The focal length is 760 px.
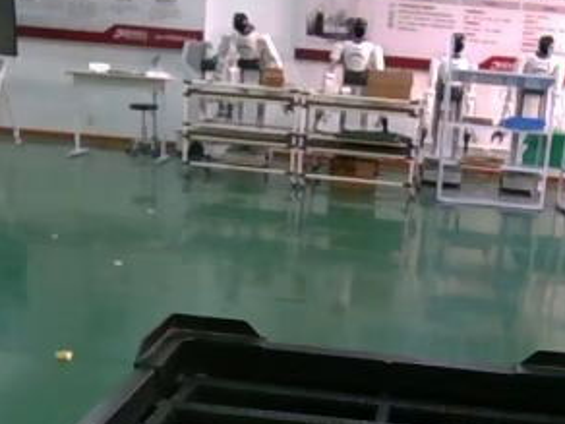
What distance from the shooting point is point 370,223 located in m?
5.150

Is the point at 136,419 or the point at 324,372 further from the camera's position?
the point at 324,372

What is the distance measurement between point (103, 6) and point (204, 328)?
719.6 cm

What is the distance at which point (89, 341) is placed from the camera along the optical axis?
2926mm

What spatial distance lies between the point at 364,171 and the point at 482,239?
5.443 ft

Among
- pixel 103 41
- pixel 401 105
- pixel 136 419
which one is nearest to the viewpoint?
pixel 136 419

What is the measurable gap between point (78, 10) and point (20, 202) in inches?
110.62

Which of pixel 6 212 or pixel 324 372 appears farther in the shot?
pixel 6 212

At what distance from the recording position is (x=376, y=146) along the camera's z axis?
626.4 cm

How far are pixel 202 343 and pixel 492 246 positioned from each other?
174.81 inches

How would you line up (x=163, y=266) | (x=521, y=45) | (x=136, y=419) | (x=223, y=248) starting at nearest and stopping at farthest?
1. (x=136, y=419)
2. (x=163, y=266)
3. (x=223, y=248)
4. (x=521, y=45)

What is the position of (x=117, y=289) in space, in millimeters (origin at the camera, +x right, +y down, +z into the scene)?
(-745, 359, 3542)

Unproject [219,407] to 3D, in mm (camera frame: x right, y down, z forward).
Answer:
(-41, 128, 495)

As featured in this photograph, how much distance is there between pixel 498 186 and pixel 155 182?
2.715 metres

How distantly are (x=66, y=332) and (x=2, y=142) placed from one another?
4.862 m

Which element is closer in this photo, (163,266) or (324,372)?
(324,372)

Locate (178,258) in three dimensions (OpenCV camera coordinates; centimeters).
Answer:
(-53.1, 25.0, 404.3)

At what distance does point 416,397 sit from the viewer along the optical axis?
1.719 ft

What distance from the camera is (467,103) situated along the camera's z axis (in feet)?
20.814

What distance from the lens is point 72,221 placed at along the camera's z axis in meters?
4.719

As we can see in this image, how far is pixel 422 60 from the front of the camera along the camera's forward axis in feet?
22.692

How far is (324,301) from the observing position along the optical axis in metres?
3.485

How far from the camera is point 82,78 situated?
734.3 cm
